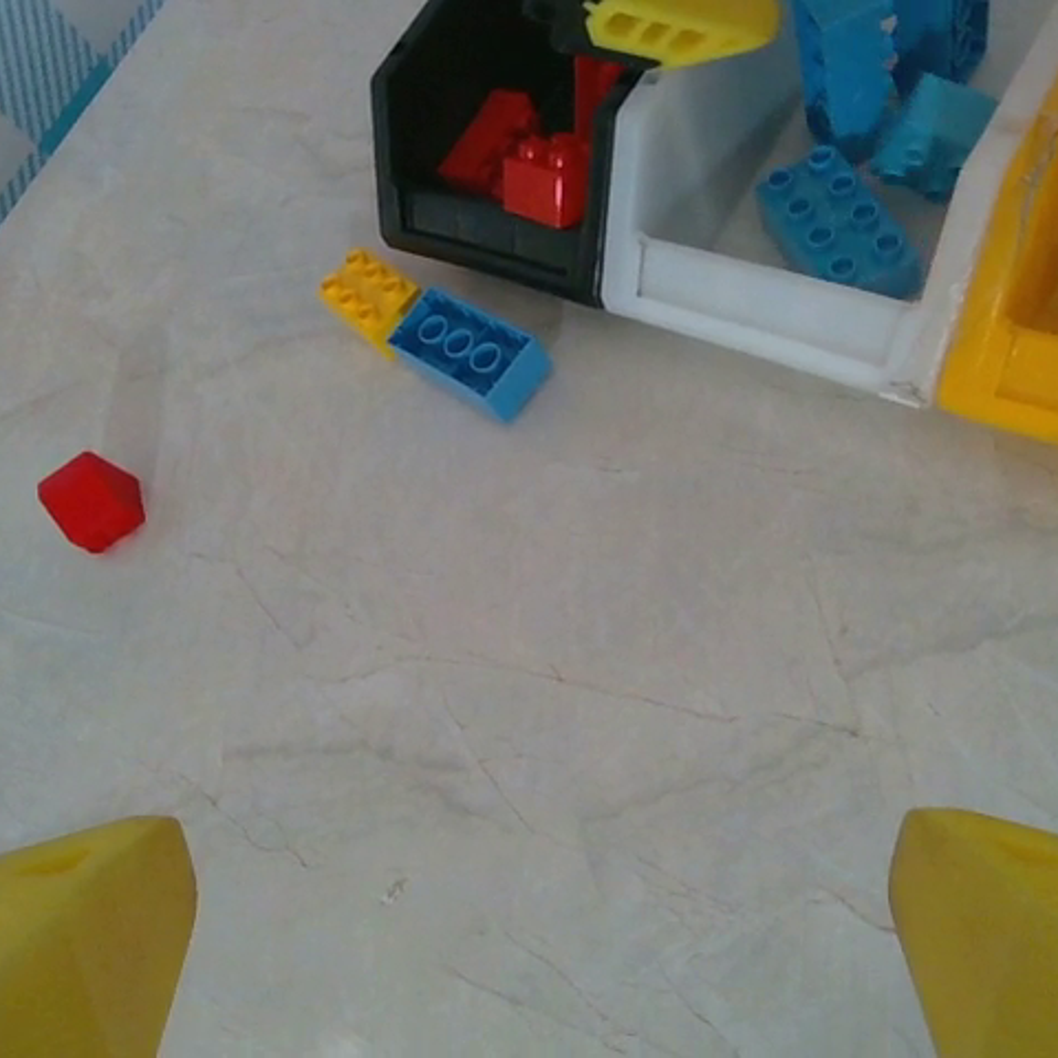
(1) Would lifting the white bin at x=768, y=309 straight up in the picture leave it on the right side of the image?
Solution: yes
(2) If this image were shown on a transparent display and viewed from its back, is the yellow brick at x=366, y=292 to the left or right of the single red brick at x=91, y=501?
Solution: left
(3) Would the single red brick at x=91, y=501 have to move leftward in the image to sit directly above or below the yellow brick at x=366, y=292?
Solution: no
